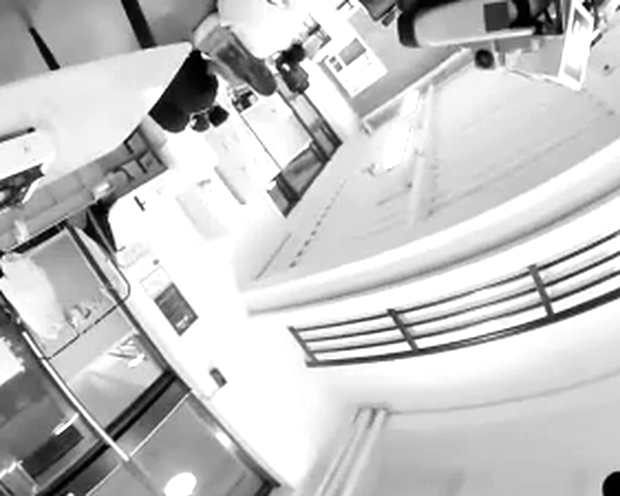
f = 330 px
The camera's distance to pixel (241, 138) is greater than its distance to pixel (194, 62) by 1.6 m.
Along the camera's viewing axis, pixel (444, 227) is 2.6 m out.
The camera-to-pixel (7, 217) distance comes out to 1.8 m.
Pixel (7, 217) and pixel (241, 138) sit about 2.8 m from each other.
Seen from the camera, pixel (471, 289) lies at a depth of 3.0 m.
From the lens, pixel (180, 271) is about 3.4 m away.
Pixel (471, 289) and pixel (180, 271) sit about 2.7 m from each other.
